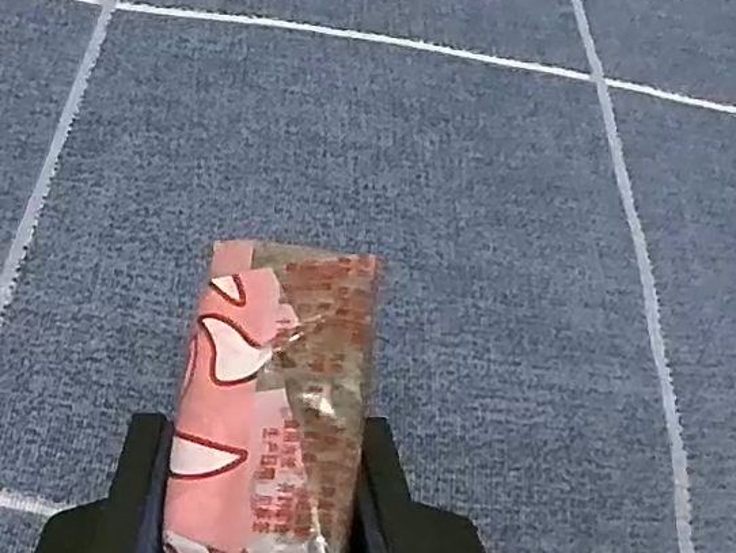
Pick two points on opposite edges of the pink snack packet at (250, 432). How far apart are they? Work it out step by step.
True size ≈ 2.4 cm
Endpoints: (174, 422), (361, 448)
Apparent size = sqrt((361 - 174)^2 + (448 - 422)^2) = 189 px
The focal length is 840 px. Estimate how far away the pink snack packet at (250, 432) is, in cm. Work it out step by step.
Depth = focal length * true size / apparent size = 840 * 2.4 / 189 = 10.7 cm
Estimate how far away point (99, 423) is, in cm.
13.4
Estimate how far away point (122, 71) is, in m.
0.19
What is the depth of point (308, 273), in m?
0.12
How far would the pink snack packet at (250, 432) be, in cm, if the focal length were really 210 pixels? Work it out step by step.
Depth = focal length * true size / apparent size = 210 * 2.4 / 189 = 2.7 cm
